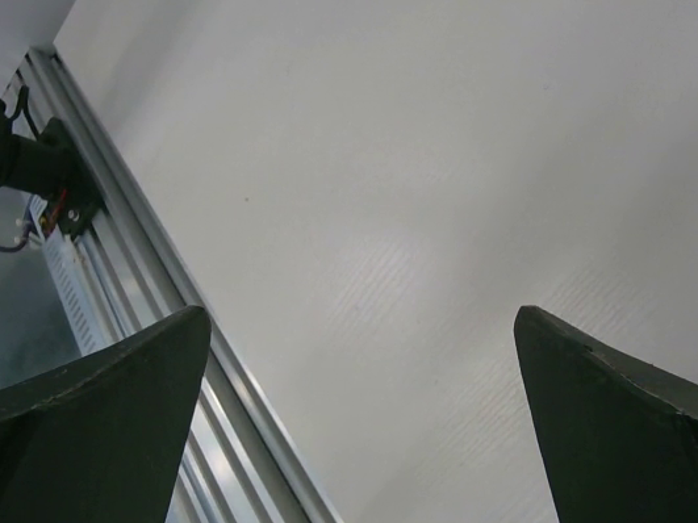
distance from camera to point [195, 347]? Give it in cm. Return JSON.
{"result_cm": 14.0}
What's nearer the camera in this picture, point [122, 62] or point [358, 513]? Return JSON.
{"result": "point [358, 513]"}
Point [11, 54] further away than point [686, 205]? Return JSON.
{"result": true}
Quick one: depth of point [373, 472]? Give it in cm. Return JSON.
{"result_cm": 32.9}
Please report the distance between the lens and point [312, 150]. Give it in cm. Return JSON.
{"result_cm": 41.1}
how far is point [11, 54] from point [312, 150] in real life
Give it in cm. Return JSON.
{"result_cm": 66.9}
